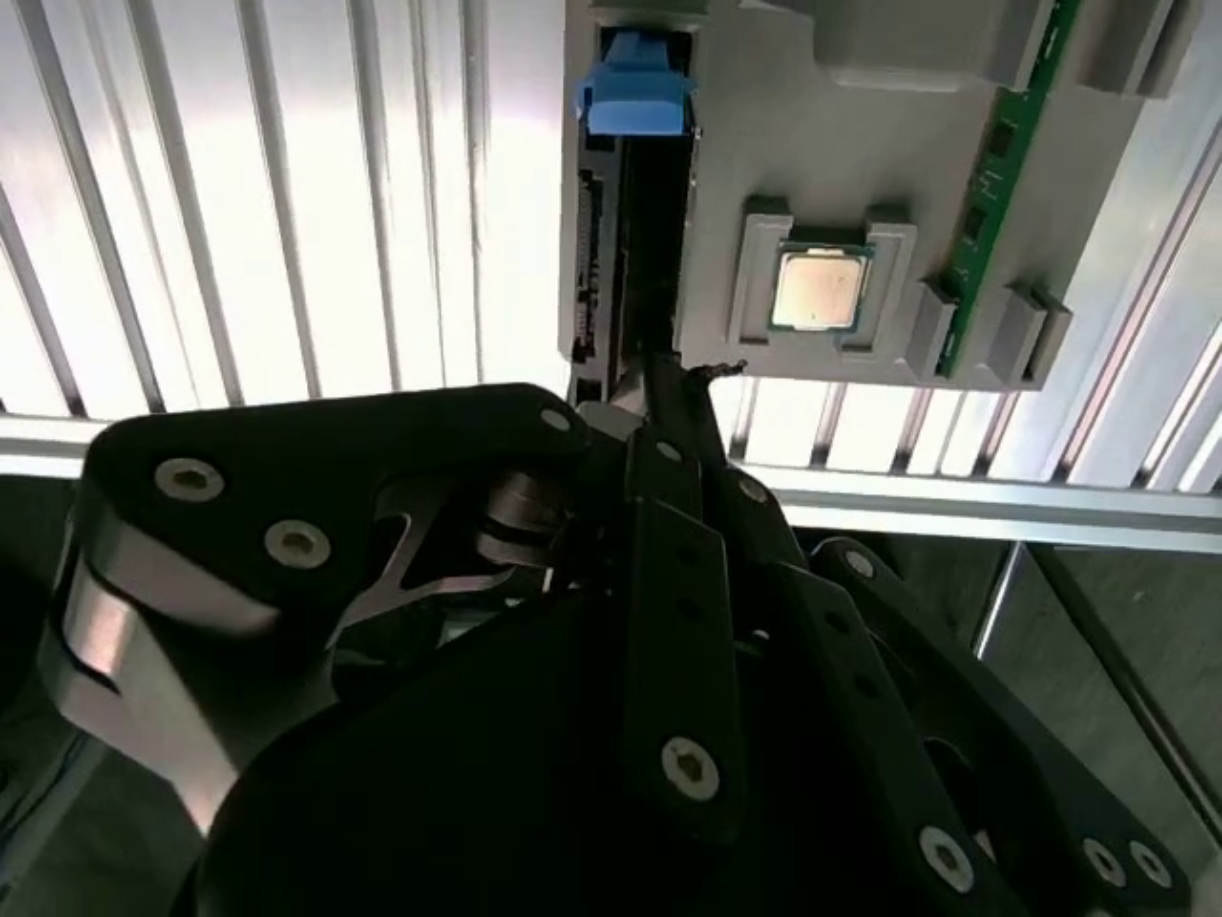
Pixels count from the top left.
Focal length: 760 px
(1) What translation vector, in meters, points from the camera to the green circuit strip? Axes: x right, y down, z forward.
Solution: (0.138, -0.097, 0.257)
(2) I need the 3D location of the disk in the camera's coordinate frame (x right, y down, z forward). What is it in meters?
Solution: (0.002, -0.044, 0.150)
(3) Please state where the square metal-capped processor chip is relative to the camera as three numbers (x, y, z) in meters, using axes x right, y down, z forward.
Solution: (0.085, -0.065, 0.294)
